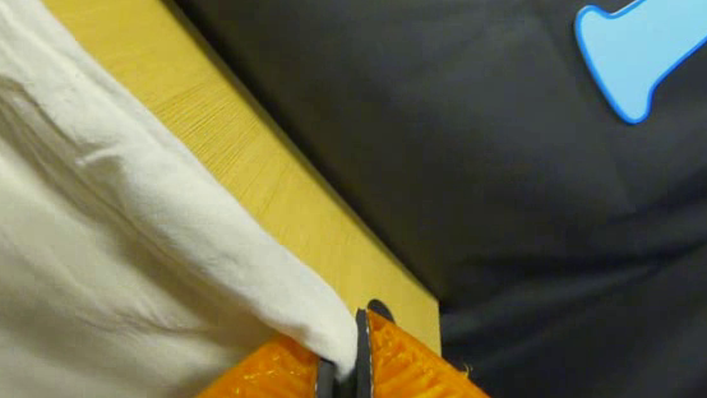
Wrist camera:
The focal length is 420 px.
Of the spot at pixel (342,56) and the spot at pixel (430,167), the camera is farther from the spot at pixel (430,167).
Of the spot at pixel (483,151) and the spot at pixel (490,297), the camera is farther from the spot at pixel (490,297).
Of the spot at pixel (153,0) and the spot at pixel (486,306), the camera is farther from the spot at pixel (486,306).
